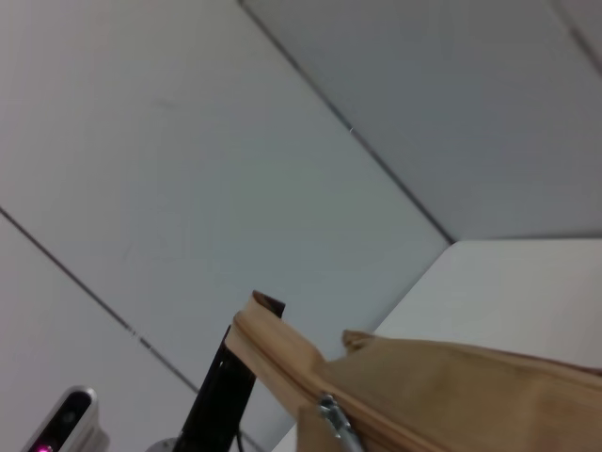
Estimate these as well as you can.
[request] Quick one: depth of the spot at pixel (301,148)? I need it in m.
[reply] Somewhere near 0.808 m.
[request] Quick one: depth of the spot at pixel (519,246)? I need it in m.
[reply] Somewhere near 0.693 m.
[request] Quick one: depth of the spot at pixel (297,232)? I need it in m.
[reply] Somewhere near 0.807 m.
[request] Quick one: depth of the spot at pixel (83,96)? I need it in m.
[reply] Somewhere near 0.731 m.
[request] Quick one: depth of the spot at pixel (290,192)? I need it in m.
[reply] Somewhere near 0.804 m.
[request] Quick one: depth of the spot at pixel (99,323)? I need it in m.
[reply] Somewhere near 0.737 m.
